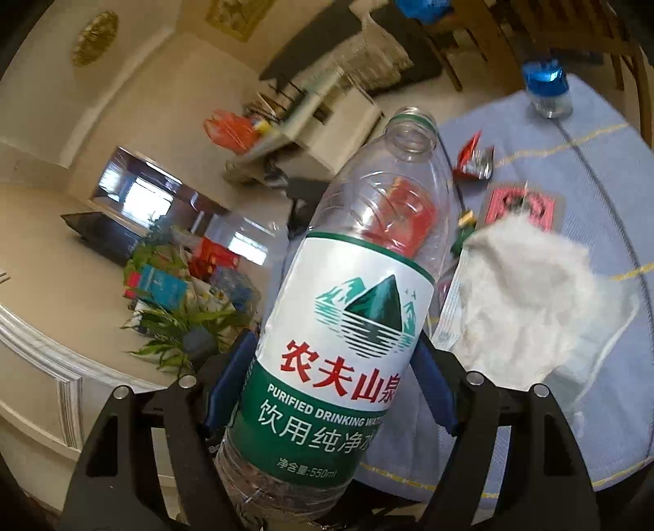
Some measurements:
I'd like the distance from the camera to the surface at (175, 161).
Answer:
261.2 cm
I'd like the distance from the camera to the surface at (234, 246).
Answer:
242.1 cm
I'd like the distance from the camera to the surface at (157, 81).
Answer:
207.9 cm
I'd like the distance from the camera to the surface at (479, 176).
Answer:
23.0 cm
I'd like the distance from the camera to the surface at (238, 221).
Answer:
273.5 cm
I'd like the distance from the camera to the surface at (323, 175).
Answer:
139.6 cm
